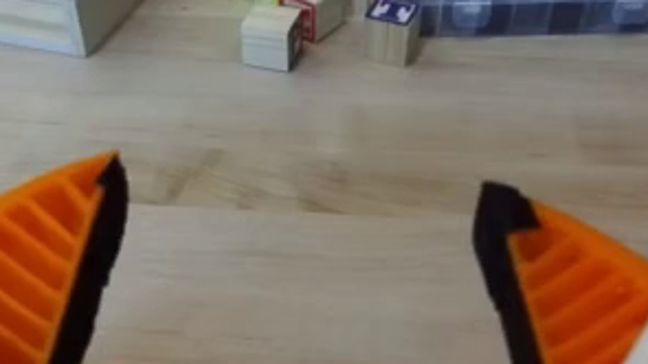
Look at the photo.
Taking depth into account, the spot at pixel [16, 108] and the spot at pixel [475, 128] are 10.4 in apart.
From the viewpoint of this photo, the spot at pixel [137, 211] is 15.7 in away.
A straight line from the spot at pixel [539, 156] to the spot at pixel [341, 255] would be 5.1 in long.
